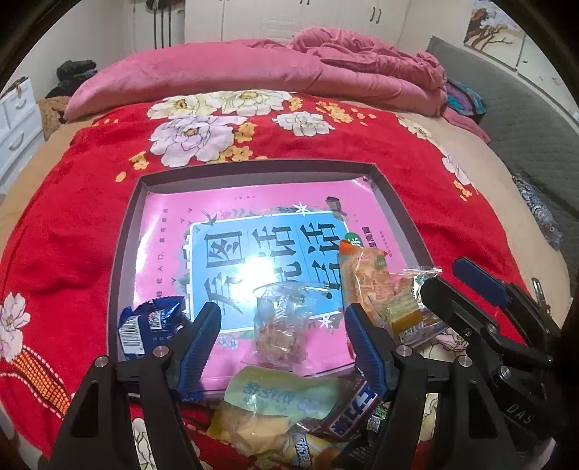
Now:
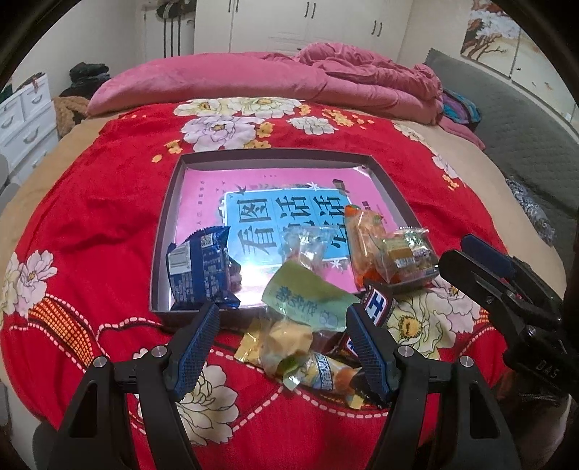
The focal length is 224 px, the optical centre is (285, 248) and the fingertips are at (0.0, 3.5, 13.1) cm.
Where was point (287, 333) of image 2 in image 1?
[256, 435]
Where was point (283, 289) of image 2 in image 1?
[251, 384]
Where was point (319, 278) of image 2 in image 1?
[294, 373]
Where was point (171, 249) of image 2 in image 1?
[124, 317]
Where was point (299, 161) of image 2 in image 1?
[284, 174]
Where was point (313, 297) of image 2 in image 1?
[289, 387]
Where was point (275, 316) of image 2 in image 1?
[241, 414]
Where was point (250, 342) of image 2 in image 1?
[221, 423]
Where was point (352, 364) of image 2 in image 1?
[336, 440]
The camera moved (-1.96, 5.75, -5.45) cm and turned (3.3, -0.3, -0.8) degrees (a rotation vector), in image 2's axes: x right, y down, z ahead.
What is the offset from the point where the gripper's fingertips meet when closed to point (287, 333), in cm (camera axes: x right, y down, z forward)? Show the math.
Match in image 1: (256, 435)
Lens distortion: too large to triangulate
Depth by eye ≈ 14.5 cm
Right of the camera ≈ 0.2 cm
Down from the camera ≈ 5.9 cm
From the fingertips = (right, down, depth) - fingertips = (0.2, 5.9, 14.5) - (0.0, 3.5, 13.1) = (0.2, 2.4, 1.4) cm
If I closed now, would that point be between the fingertips? no
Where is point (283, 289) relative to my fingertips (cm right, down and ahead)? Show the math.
Match in image 1: (251, 384)
Lens distortion: too large to triangulate
Depth by eye ≈ 16.6 cm
Right of the camera = (x - centre x) × depth / focal length = (283 - 285) × 16.6 / 224 = -0.1 cm
Down from the camera = (y - centre y) × depth / focal length = (289 - 248) × 16.6 / 224 = 3.0 cm
From the fingertips = (right, down, depth) - fingertips = (-0.1, 3.0, 16.6) - (0.0, 3.5, 13.1) = (-0.1, -0.5, 3.5) cm
If I closed now, would that point be between the fingertips? no
